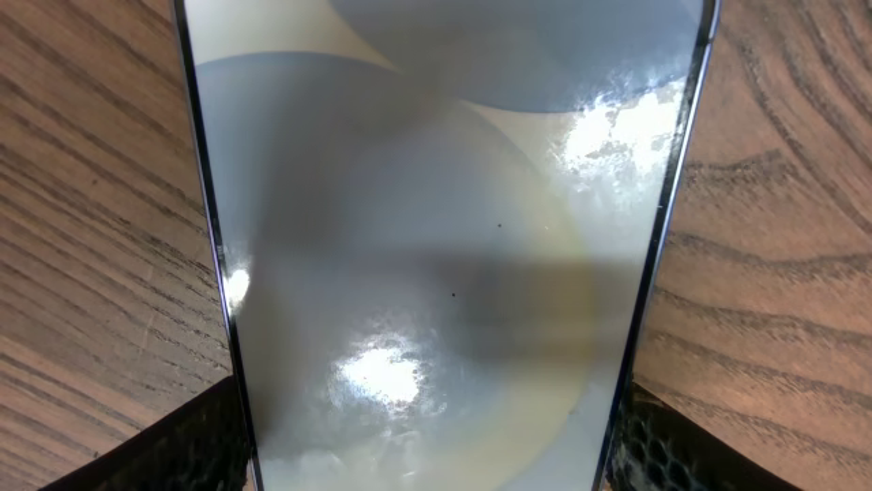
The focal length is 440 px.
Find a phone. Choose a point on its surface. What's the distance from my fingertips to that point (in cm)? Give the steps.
Where the fingertips would meet: at (433, 403), depth: about 9.5 cm
Phone: at (440, 138), depth: about 7.0 cm
Ahead = object depth - fingertip depth = 7.0 - 9.5 = -2.5 cm
Right of the fingertips: about 0.1 cm
Down from the fingertips: about -5.1 cm
Straight-line distance = sqrt(ahead^2 + right^2 + down^2) = sqrt((-2.5)^2 + 0.1^2 + (-5.1)^2) = 5.7 cm
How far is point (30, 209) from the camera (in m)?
0.082
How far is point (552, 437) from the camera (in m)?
0.090
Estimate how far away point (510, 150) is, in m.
0.070
